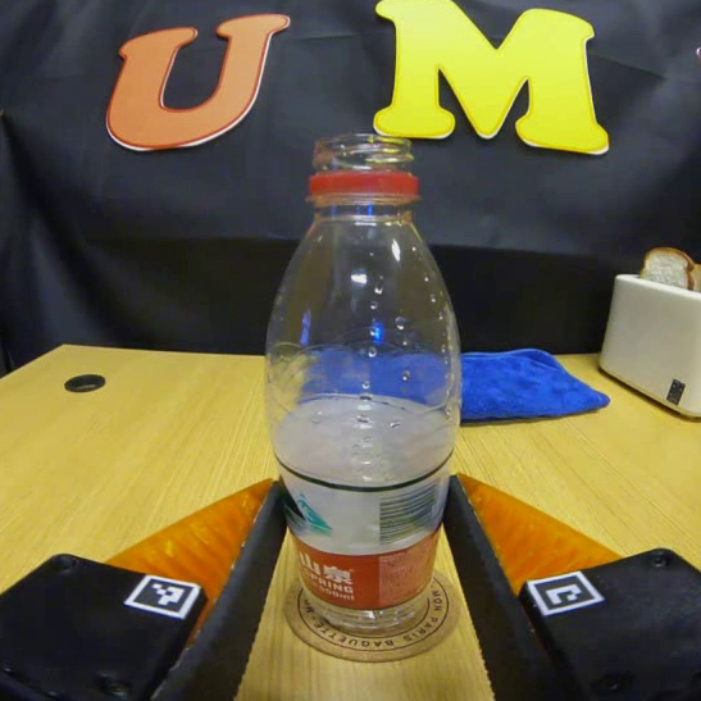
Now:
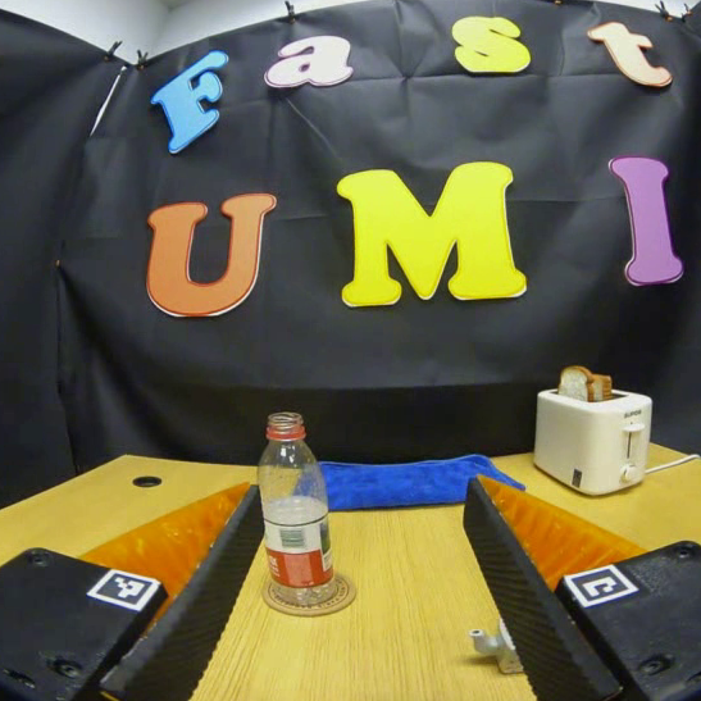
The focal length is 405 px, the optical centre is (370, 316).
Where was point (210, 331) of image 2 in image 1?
[185, 166]
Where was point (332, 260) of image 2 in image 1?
[363, 82]
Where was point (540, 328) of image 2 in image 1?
[619, 200]
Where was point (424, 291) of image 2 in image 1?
[485, 128]
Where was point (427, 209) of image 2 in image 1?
[492, 41]
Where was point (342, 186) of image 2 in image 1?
[383, 6]
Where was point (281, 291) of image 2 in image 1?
[288, 114]
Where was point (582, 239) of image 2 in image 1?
[669, 111]
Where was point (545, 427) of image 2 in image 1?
[625, 321]
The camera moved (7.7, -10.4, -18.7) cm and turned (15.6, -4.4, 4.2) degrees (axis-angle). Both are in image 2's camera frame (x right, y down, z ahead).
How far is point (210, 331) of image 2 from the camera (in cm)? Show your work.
Match in image 1: (185, 166)
Lens distortion: too large to triangulate
Estimated depth ≈ 72.4 cm
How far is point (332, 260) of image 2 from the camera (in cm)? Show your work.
Match in image 1: (363, 82)
Lens distortion: too large to triangulate
Estimated depth ≈ 73.1 cm
